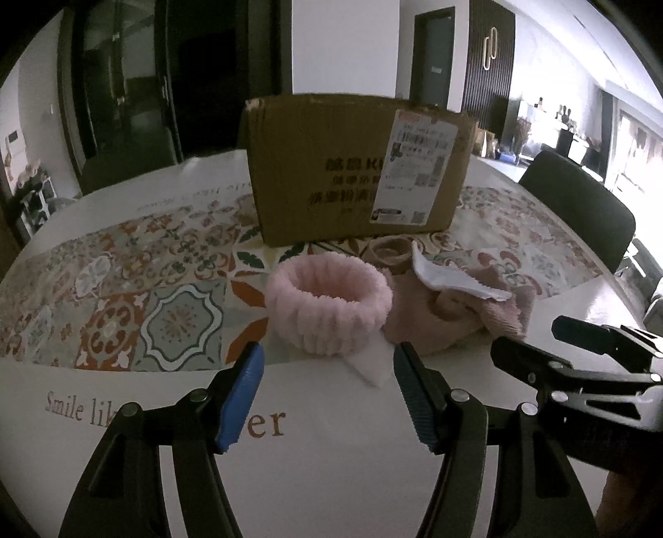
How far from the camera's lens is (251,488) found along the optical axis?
0.376 feet

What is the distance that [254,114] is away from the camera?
6.69 inches

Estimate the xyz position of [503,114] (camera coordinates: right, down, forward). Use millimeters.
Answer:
(1970, -1883, 1895)

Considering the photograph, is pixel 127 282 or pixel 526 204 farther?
pixel 526 204

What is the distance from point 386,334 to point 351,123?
0.180 metres

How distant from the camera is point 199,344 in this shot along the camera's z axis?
0.618 feet

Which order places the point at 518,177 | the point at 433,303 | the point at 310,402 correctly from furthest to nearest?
the point at 518,177 > the point at 433,303 > the point at 310,402

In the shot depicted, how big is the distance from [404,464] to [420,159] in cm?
26.3

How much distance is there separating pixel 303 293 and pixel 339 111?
154mm

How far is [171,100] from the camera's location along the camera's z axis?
1.008 meters

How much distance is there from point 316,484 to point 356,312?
4.44 inches

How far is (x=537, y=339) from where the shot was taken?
18.7 cm

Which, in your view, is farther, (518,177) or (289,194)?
(518,177)

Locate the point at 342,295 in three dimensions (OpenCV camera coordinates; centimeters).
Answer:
(0.9, 0.9, 17.6)

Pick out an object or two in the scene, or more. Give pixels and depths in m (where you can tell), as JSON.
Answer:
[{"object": "patterned runner", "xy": [166, 290], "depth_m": 0.230}, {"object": "fluffy pink band", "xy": [327, 306]}, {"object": "cardboard box", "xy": [332, 166], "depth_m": 0.217}]

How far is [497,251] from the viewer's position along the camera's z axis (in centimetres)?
28.4

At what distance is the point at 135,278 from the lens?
0.794 feet

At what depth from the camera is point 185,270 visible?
0.252 m
